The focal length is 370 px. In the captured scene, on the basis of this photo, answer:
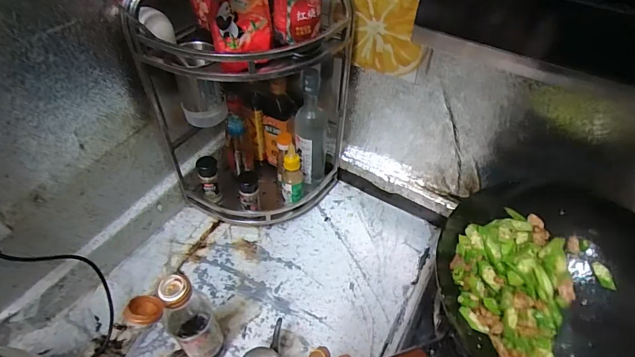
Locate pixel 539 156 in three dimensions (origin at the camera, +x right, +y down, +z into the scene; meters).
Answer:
(0.353, -0.035, 0.585)

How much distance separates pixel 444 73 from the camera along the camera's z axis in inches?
22.62

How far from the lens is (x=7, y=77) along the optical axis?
432 mm

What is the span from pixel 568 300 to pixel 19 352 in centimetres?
81.9

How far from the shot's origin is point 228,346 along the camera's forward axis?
0.610 metres

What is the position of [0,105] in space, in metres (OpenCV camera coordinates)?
(-0.377, -0.087, 0.433)

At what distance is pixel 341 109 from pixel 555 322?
0.469 metres

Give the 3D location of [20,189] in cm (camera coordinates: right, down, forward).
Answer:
(-40.4, 1.5, 49.6)

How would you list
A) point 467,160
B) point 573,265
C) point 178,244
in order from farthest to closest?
point 178,244
point 467,160
point 573,265

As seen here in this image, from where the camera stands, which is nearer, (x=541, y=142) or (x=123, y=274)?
(x=541, y=142)

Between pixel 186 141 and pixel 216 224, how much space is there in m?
0.180

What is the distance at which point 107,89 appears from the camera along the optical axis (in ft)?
1.790

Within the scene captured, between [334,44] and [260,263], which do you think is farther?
[260,263]

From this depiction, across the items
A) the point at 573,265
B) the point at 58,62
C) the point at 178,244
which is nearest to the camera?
the point at 58,62

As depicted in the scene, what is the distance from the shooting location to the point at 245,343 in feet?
2.019

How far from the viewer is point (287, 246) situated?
0.737 m

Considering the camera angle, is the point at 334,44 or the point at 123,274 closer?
the point at 334,44

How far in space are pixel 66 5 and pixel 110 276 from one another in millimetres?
467

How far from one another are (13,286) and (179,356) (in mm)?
269

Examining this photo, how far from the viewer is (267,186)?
0.880 metres

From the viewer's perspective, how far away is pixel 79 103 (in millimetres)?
519

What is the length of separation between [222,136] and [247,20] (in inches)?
13.87

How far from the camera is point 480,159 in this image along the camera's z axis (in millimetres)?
648
